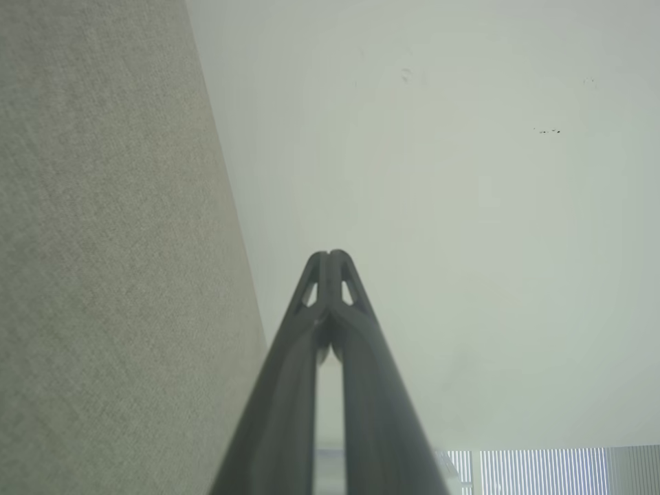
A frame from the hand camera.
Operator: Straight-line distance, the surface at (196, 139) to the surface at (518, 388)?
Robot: About 97.1 cm.
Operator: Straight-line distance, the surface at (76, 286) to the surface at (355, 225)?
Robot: About 54.2 cm.
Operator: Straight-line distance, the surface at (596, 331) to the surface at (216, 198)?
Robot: About 97.3 cm.
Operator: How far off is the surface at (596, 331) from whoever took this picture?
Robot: About 83.4 cm.
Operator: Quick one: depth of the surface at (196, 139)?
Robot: About 32.7 cm.
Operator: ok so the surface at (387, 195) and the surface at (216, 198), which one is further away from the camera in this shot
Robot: The surface at (387, 195).
